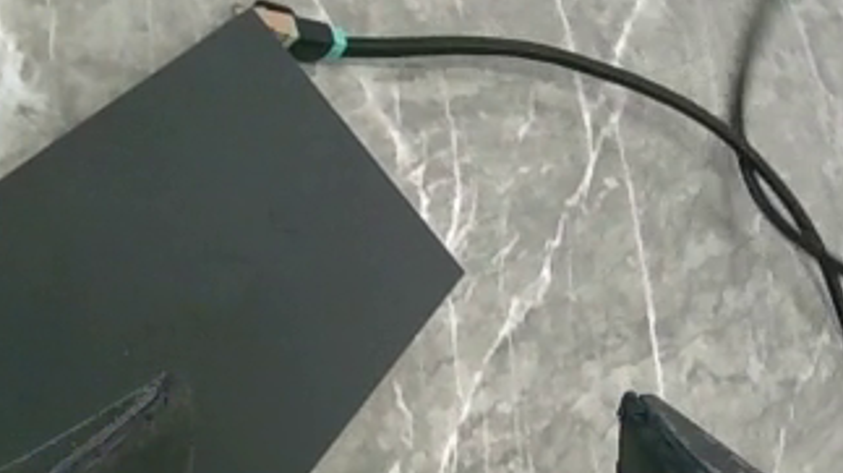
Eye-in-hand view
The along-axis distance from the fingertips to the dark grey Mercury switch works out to 9.0 cm.
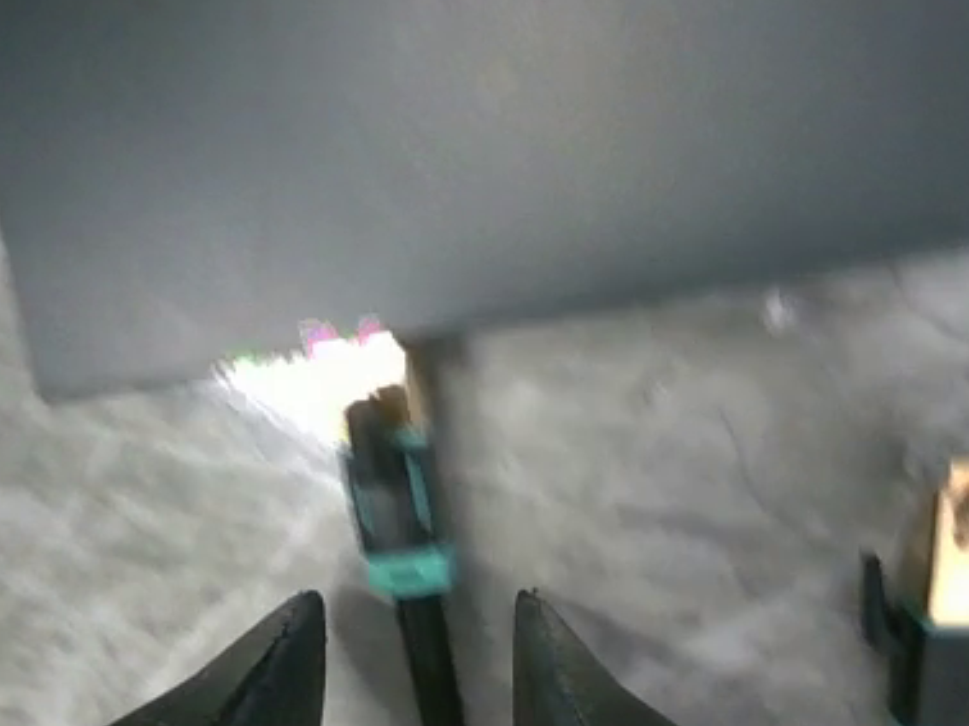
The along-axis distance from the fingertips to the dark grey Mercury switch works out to 2.5 cm.
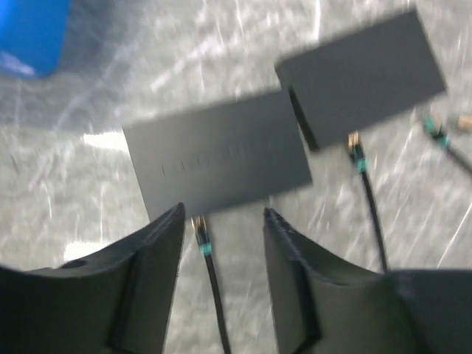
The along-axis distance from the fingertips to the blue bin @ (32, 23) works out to 13.8 cm.
